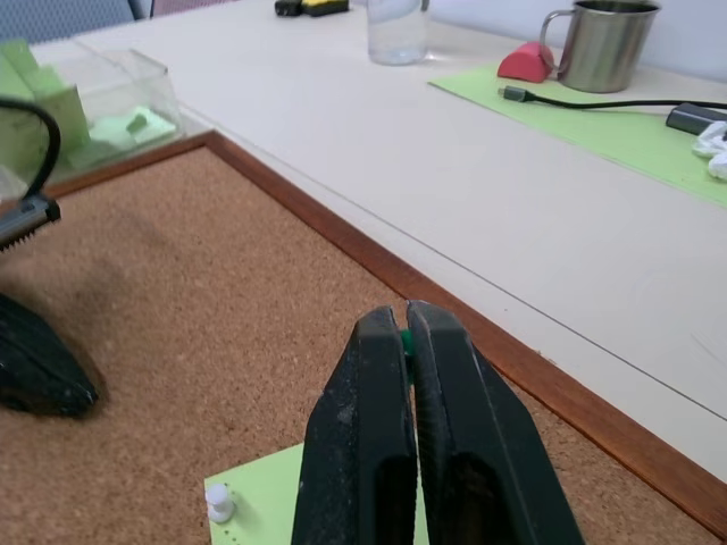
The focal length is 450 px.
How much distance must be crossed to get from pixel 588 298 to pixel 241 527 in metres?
0.195

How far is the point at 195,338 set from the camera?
0.200 meters

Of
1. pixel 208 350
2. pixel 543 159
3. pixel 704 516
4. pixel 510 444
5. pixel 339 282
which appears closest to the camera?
pixel 510 444

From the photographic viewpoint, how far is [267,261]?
0.781ft

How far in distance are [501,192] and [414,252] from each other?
9.1cm

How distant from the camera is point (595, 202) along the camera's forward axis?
0.298 meters

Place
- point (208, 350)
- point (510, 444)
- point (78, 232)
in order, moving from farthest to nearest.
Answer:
point (78, 232) → point (208, 350) → point (510, 444)

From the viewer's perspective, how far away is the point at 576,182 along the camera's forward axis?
318 mm

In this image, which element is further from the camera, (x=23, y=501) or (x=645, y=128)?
(x=645, y=128)

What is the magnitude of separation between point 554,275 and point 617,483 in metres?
0.120

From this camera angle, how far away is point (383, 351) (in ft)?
0.247

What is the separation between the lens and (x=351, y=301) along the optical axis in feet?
0.705

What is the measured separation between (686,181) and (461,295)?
0.701ft

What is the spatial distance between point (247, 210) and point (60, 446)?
0.158 metres

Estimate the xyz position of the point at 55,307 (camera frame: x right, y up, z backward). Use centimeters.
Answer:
(-14.9, -1.7, -21.6)

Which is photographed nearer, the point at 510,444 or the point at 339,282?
the point at 510,444

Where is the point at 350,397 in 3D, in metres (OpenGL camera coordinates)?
(-0.001, -0.019, -0.069)

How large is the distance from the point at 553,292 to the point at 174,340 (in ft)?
0.626

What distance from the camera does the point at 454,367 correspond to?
0.072 meters

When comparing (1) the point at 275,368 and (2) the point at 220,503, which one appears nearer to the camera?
(2) the point at 220,503

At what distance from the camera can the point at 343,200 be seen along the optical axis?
0.305m

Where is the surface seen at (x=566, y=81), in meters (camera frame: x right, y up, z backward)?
(0.216, 0.200, -0.461)

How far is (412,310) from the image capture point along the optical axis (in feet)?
0.315
